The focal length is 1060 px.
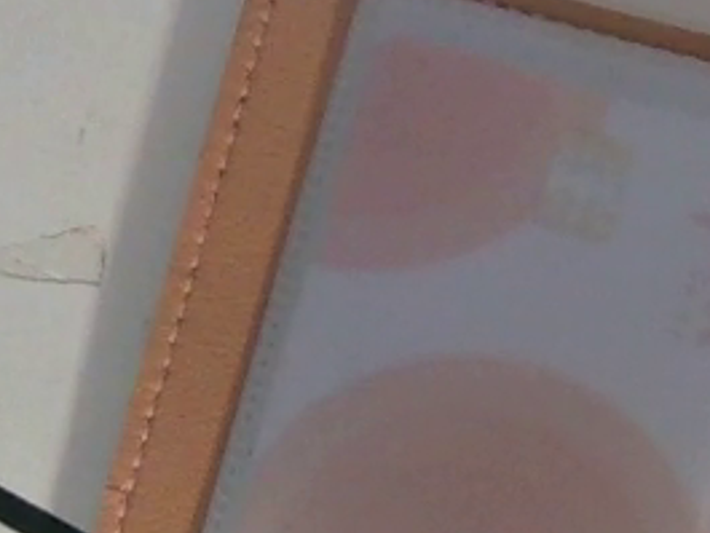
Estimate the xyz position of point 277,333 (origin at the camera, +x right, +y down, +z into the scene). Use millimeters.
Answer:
(-9, 8, 122)

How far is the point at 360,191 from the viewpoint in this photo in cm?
12.2

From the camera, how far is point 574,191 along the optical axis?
0.120 meters

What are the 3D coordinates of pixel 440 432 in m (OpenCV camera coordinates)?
(0.010, 0.019, 0.117)

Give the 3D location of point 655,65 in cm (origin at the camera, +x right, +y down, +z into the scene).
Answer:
(3.5, -2.3, 12.2)

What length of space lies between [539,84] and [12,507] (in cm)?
8.1

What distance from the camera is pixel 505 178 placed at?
0.121 meters

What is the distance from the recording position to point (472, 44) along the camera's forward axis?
0.124m

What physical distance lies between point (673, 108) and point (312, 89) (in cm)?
4.2

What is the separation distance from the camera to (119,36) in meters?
0.134

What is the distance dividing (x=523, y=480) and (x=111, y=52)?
7.2 cm

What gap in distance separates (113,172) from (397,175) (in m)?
0.036

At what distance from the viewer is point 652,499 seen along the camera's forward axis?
0.113 meters

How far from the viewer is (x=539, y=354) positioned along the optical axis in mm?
117

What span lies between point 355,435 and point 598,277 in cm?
3.3

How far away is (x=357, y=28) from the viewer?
0.126 meters

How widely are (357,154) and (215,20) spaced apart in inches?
1.03

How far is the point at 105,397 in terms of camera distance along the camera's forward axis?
130 mm
